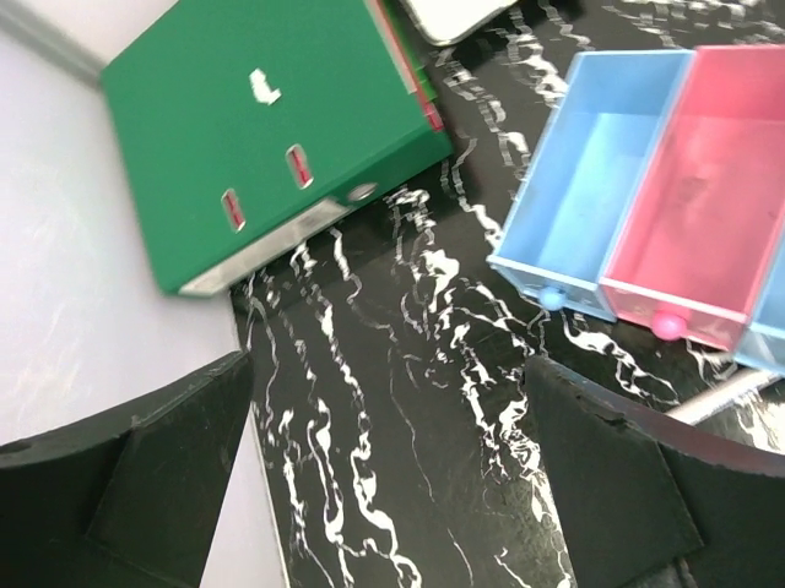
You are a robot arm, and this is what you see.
<question>Does the distance from the fingertips to the outer light-blue bin at pixel <604, 131>, in a straight line, come to more than 5.9 inches? (yes/no)</question>
<answer>Yes</answer>
<question>quick one: gripper goes right, does it move away from the blue bin at pixel <762, 348>? (yes/no)</question>
<answer>No</answer>
<question>which way from the pink bin at pixel <685, 275> are the jaws in the image, right or left?</question>
<answer>Left</answer>
